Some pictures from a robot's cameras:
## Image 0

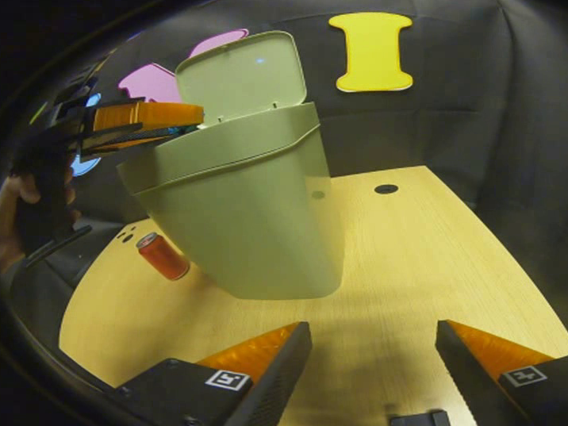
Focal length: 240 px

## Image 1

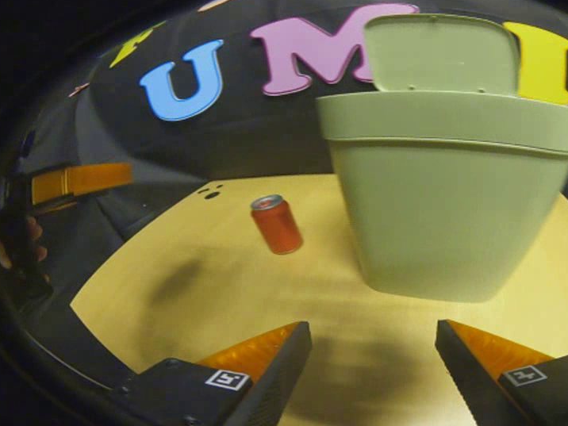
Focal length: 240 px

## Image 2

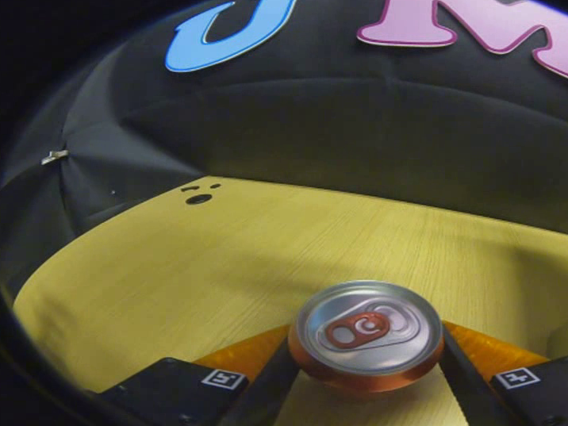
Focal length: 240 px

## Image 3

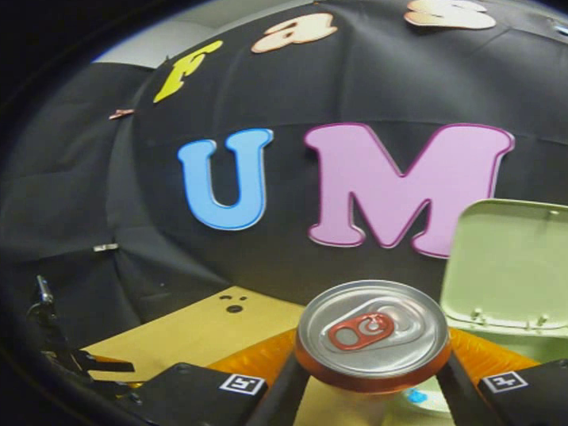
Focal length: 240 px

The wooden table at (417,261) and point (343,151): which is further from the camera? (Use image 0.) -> point (343,151)
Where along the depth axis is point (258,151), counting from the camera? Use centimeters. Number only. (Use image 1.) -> 71.3
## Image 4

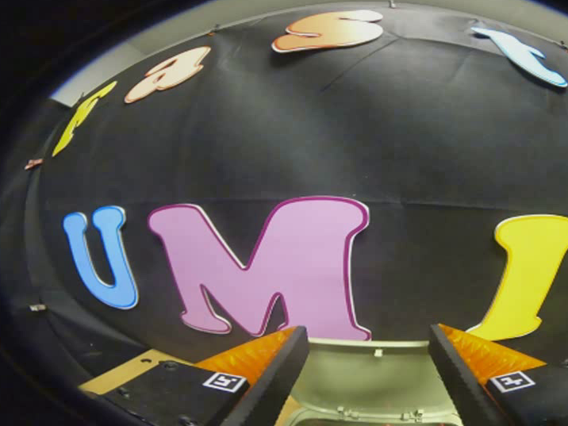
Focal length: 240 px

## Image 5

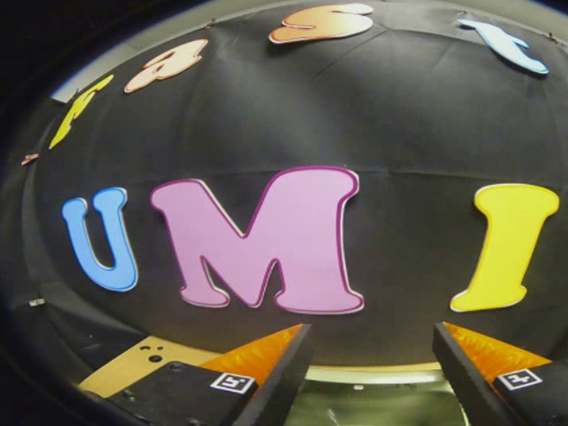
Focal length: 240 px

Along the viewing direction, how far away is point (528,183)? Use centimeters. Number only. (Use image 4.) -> 18.3
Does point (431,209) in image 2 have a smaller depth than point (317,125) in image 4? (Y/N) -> N
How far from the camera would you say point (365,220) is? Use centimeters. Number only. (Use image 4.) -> 26.3
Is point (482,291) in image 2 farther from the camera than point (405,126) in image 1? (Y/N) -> Y
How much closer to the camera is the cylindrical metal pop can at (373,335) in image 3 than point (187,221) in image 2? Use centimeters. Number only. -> 29.4
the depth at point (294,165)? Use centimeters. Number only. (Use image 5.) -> 31.0
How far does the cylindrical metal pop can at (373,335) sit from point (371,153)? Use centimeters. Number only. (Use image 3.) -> 34.2
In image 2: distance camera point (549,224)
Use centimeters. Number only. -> 24.1
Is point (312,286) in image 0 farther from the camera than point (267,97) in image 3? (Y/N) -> N
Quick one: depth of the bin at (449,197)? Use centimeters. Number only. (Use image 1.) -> 15.2
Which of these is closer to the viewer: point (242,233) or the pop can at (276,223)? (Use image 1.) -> pop can at (276,223)
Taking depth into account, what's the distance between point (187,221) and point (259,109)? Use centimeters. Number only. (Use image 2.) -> 24.3
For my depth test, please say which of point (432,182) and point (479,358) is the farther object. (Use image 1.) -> point (432,182)
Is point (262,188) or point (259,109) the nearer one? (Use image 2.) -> point (259,109)
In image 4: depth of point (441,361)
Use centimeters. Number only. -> 8.1
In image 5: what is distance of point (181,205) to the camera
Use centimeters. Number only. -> 36.7
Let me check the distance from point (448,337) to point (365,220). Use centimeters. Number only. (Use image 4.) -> 18.6
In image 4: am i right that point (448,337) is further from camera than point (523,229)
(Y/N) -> N
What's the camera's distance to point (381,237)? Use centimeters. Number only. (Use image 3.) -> 40.5
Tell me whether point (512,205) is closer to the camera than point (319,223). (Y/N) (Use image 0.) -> N
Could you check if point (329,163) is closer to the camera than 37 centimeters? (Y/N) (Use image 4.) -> Y
